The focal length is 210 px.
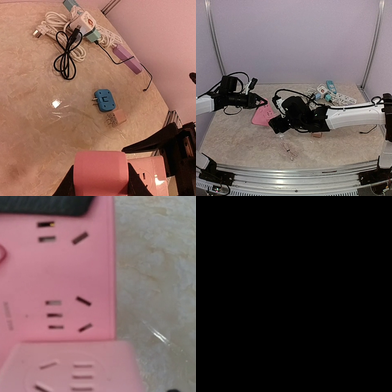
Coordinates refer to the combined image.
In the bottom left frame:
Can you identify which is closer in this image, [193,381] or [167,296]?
[193,381]

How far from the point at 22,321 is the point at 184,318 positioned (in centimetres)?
23.5

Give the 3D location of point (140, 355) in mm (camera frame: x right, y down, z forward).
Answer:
(54, 76, 253)

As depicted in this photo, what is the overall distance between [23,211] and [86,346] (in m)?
0.061

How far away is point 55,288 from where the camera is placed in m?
0.090

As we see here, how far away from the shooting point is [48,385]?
0.067m

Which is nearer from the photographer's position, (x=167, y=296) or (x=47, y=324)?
(x=47, y=324)

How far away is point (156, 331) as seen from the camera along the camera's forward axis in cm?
26.6

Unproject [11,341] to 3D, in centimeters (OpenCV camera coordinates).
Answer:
(-4.4, 2.4, 9.8)

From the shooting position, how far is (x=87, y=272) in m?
0.087

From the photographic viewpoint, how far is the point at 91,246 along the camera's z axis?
84mm

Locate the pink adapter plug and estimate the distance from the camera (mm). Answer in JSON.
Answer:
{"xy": [66, 367], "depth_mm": 74}

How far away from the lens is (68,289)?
0.090 metres

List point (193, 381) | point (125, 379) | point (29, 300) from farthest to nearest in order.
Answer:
point (193, 381), point (29, 300), point (125, 379)

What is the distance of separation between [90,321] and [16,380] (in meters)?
0.041

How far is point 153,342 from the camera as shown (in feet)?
0.849

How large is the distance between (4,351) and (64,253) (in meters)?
0.060

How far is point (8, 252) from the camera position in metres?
0.084
